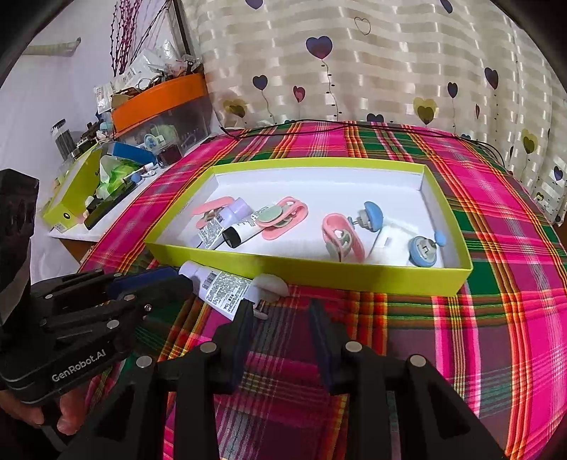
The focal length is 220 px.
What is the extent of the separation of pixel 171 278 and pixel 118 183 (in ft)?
1.68

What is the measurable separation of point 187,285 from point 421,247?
0.18 metres

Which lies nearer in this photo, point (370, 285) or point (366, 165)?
point (370, 285)

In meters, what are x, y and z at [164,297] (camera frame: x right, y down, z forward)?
(-0.076, 0.032, 0.125)

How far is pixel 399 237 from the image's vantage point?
0.547ft

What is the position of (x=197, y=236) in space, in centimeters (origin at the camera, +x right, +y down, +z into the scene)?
(-9.2, -1.3, 22.6)

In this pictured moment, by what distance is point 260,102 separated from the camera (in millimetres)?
515

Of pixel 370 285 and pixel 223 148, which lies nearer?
pixel 370 285

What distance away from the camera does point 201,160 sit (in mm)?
433

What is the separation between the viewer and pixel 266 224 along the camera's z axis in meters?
0.19

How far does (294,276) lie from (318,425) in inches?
4.13

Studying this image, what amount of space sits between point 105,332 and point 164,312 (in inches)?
4.14

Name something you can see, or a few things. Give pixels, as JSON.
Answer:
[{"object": "yellow-green box", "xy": [64, 209]}]

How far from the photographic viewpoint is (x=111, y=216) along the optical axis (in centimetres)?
35.8

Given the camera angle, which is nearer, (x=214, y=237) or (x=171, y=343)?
(x=171, y=343)

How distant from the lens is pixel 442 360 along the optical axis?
10.1 cm

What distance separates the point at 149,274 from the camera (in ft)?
0.47

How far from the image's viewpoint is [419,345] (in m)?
0.11
